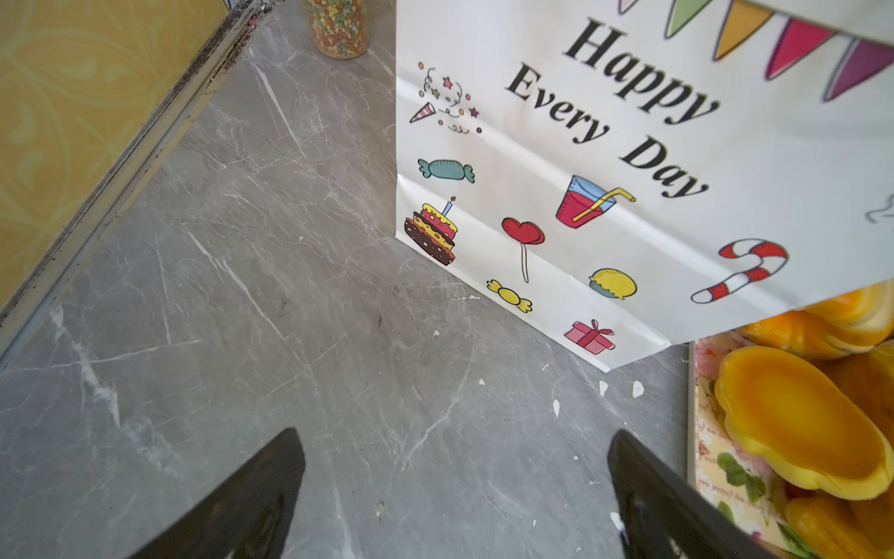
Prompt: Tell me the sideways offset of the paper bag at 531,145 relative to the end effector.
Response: 3.9 centimeters to the right

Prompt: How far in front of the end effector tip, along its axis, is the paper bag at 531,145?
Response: 9.4 centimeters

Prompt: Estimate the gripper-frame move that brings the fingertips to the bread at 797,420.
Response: 23.9 centimeters to the right, then 9.5 centimeters down, then 8.5 centimeters forward

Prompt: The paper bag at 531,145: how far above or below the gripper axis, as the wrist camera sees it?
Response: 7.1 centimeters up

